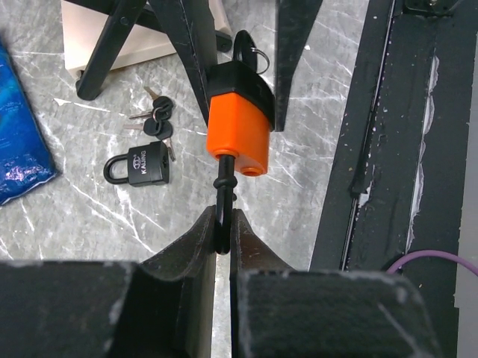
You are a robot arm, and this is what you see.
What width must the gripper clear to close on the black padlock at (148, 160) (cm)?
~5.2 centimeters
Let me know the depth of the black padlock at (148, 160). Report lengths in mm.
~378 millimeters
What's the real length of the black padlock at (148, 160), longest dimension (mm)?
~90 millimeters
